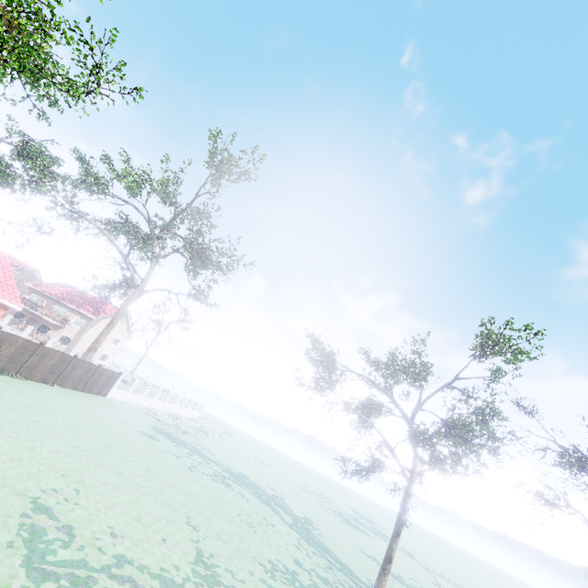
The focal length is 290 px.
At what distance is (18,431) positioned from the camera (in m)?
12.0

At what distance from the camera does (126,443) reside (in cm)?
1764

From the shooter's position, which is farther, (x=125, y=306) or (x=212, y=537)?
(x=125, y=306)

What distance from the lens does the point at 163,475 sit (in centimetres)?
1548

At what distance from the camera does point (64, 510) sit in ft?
28.1

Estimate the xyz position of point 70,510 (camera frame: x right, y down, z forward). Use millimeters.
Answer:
(-6617, 6399, 8695)

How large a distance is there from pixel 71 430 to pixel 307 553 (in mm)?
13838

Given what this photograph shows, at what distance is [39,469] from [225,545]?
7.26 metres

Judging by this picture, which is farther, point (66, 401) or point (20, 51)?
point (66, 401)

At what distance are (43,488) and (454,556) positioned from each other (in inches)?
2507

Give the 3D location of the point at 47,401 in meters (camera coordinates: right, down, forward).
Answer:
(-15.00, 6.51, 17.88)

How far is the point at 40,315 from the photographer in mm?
40188

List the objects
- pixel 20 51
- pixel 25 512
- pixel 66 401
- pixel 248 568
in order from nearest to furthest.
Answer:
1. pixel 25 512
2. pixel 248 568
3. pixel 20 51
4. pixel 66 401

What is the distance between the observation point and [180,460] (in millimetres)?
19922

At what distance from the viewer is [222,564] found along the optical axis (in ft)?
32.9

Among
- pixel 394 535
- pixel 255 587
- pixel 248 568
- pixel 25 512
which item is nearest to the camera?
pixel 25 512

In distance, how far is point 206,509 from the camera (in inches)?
550

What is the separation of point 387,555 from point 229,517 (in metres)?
8.18

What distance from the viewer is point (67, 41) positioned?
16.3m

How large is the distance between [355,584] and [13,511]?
15.5 meters

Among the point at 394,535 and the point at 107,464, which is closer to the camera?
the point at 107,464

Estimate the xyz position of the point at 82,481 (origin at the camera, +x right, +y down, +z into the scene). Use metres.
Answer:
(-7.66, 6.80, 10.64)

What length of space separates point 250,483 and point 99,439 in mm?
12925
